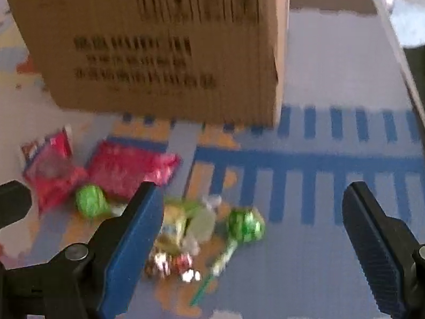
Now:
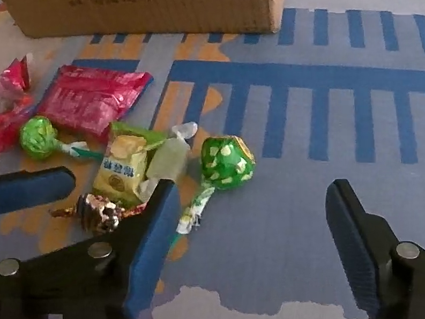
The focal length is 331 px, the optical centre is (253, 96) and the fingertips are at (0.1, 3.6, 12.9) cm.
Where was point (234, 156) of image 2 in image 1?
[253, 222]
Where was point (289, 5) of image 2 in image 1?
[285, 101]
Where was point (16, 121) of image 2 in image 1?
[69, 187]
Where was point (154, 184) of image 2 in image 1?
[193, 240]
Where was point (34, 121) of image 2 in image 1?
[88, 189]
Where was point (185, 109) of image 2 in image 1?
[209, 184]
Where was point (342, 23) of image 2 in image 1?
[326, 118]
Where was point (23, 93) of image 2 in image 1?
[69, 162]
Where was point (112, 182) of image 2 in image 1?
[162, 239]
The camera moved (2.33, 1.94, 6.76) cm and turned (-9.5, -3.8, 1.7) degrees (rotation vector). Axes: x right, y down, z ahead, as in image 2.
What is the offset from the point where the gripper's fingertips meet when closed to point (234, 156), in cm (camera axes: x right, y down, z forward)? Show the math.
Same point in image 1: (253, 222)
Lens distortion: small
Corrected for the turn = (253, 222) rotated by (9.5, 3.8, -1.7) degrees = (277, 162)
Parallax in x = 277 − 234 = 43 px
Pixels from centre = 277 − 253 = 24 px
Depth = (focal length × move right − pixels from centre × move ahead) ÷ parallax = (331 × 2.33 − 24 × 6.76) ÷ 43 = (771.23 − 162.24) ÷ 43 = 608.99 ÷ 43 = 14.2 cm
Right of the camera = (x − centre x) × depth ÷ focal length = (234 − 253) × 14.2 ÷ 331 = -0.8 cm
Down from the camera = (y − centre y) × depth ÷ focal length = (156 − 96) × 14.2 ÷ 331 = 2.6 cm
Offset = (right, down, depth) − fingertips = (-0.8, 2.6, 14.2) − (0.1, 3.6, 12.9) = (-0.9, -1.0, 1.3) cm
Between the fingers? no
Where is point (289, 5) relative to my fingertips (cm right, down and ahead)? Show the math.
Same point in image 1: (285, 101)
Lens distortion: too large to triangulate
Estimated depth ≈ 23.2 cm
Right of the camera ≈ 2.6 cm
Down from the camera ≈ -6.6 cm
Offset = (right, down, depth) − fingertips = (2.6, -6.6, 23.2) − (0.1, 3.6, 12.9) = (2.5, -10.2, 10.3) cm
Between the fingers? no
